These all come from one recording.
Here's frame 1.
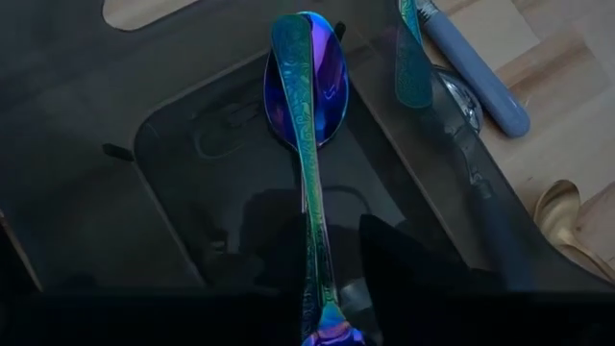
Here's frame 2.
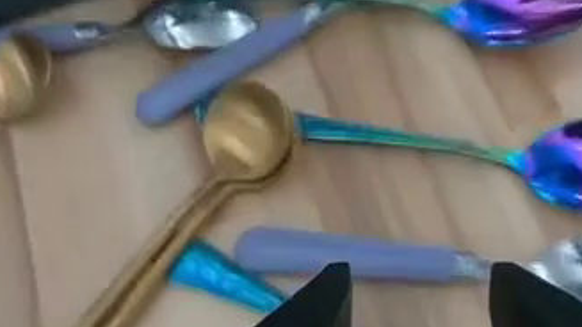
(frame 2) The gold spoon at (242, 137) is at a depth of 26 cm.
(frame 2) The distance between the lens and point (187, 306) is 23 cm.
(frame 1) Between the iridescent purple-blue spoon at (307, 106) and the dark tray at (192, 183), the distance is 7 cm.
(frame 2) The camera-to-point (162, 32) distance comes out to 28 cm.
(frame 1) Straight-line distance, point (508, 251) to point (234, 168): 15 cm.
